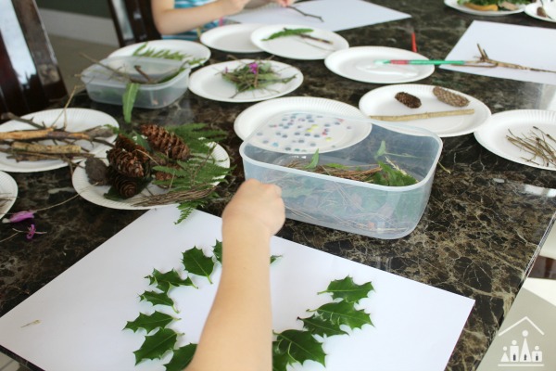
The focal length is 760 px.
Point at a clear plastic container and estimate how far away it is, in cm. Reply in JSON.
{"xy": [340, 190], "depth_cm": 87.6}
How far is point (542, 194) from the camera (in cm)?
94.7
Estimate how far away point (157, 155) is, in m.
0.980
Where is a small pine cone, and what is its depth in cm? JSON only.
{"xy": [165, 142], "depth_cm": 98.8}
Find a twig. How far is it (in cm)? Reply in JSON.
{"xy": [423, 115], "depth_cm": 110.5}
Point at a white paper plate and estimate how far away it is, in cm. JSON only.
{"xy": [129, 203], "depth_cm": 94.1}
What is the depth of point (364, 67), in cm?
129.3
